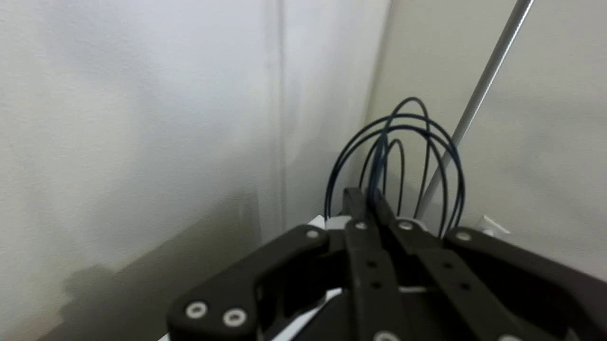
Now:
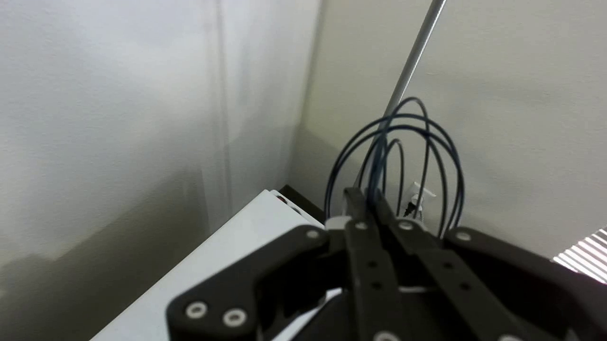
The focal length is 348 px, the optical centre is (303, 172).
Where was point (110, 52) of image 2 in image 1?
[178, 76]
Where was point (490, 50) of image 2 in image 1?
[578, 71]
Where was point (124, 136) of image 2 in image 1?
[187, 156]
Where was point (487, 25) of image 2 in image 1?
[574, 44]
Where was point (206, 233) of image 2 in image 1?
hidden
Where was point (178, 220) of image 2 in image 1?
[232, 240]
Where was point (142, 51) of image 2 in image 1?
[206, 76]
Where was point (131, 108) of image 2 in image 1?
[194, 129]
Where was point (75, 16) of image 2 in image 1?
[148, 43]
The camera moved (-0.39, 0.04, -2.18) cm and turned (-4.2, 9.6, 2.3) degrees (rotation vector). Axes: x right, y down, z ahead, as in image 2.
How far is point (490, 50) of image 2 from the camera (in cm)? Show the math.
Same point in image 1: (578, 71)
Lens distortion: small
With the camera's turn undone = (578, 71) rotated by (4.2, -9.6, -2.3) degrees = (494, 46)
Shift in x = 494 - 490 = 4 px, too small to triangulate
Estimated depth ≈ 67.7 cm
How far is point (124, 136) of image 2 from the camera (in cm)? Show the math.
Same point in image 1: (187, 156)
Lens distortion: small
With the camera's turn undone = (187, 156) rotated by (4.2, -9.6, -2.3) degrees = (116, 134)
Shift in x = 116 - 124 = -8 px, too small to triangulate
Estimated depth ≈ 60.7 cm
